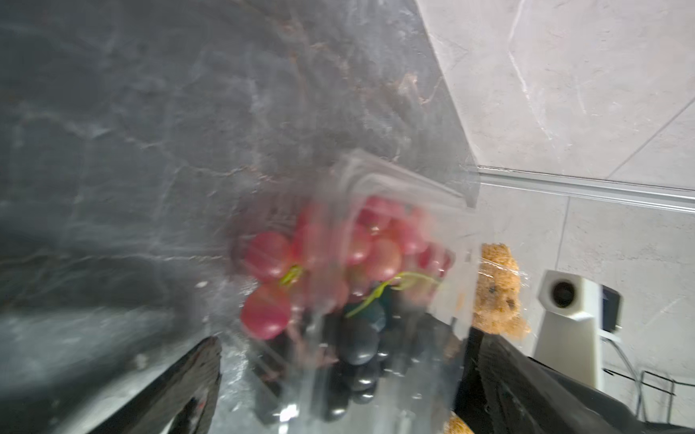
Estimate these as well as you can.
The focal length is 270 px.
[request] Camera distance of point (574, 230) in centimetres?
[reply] approx. 56.6 cm
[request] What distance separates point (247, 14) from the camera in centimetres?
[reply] approx. 9.5 cm
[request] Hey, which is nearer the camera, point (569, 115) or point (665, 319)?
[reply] point (569, 115)
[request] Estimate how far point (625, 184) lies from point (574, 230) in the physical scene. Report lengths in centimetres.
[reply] approx. 11.7 cm
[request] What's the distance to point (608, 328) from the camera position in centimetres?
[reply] approx. 19.2 cm
